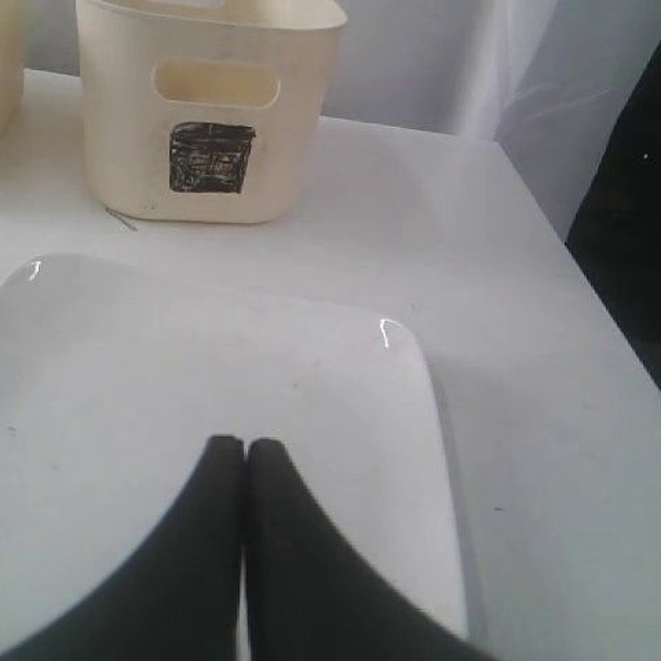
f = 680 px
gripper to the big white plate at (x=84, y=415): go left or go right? Left.
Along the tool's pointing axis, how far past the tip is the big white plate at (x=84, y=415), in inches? Approximately 8 inches.
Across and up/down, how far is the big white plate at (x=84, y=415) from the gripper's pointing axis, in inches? Left 3 inches and down 4 inches.
